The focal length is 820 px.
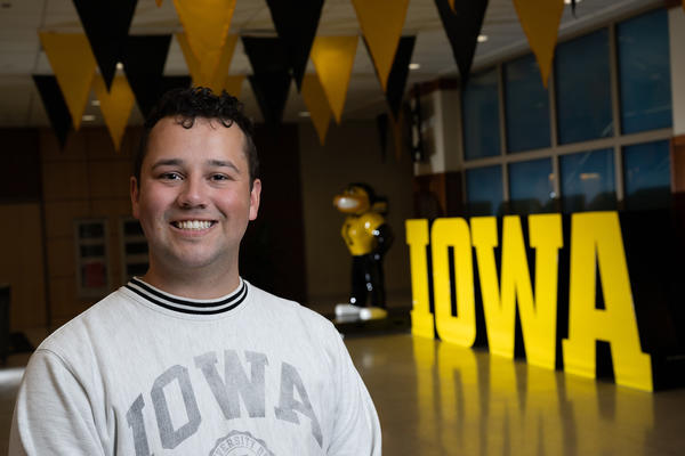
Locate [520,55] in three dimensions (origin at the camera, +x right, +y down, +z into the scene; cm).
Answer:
(183, -178, 844)

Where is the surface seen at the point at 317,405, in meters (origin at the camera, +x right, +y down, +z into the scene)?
(-0.04, 0.27, 1.24)

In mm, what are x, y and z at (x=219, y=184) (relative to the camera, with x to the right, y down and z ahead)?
(-181, -65, 1207)

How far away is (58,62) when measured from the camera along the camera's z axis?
627cm

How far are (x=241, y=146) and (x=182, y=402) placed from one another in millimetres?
385

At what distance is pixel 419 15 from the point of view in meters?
6.50

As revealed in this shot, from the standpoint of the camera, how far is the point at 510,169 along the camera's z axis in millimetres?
8891

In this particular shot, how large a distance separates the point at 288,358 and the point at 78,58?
5.61 m

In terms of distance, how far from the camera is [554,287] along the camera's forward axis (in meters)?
6.26

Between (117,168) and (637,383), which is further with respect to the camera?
(117,168)

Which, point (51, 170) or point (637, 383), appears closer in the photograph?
point (637, 383)

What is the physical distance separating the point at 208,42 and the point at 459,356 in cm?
384

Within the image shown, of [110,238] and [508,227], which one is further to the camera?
[110,238]

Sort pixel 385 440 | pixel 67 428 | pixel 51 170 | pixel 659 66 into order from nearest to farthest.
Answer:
pixel 67 428, pixel 385 440, pixel 659 66, pixel 51 170

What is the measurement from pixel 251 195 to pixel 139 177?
185mm

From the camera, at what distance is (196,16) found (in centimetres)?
427

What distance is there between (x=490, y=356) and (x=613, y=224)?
1806 millimetres

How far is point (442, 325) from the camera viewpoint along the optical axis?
8.14 m

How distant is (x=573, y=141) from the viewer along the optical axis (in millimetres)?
7746

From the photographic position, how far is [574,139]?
304 inches

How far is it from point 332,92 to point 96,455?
5.91 meters

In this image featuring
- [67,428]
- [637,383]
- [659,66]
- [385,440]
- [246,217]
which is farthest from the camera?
[659,66]

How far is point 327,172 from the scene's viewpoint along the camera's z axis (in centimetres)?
1372
